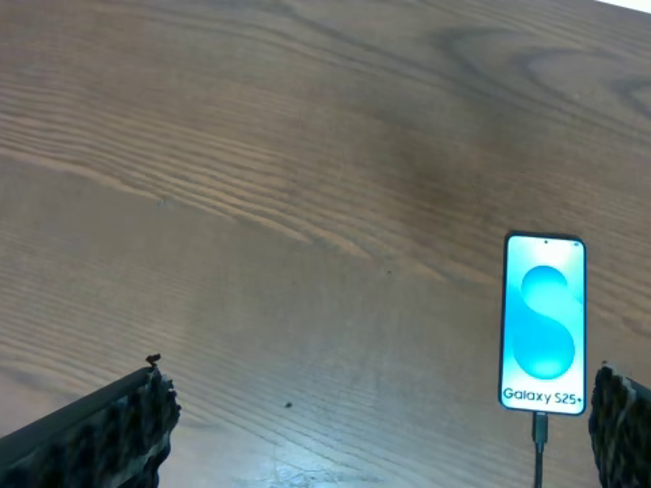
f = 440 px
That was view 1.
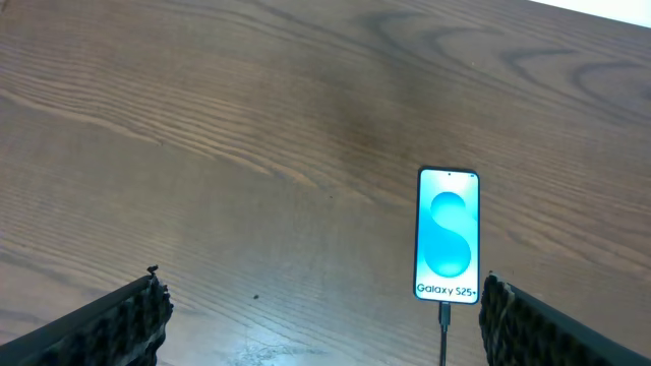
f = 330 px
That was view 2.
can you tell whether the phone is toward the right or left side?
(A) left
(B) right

B

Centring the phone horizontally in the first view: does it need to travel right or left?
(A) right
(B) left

B

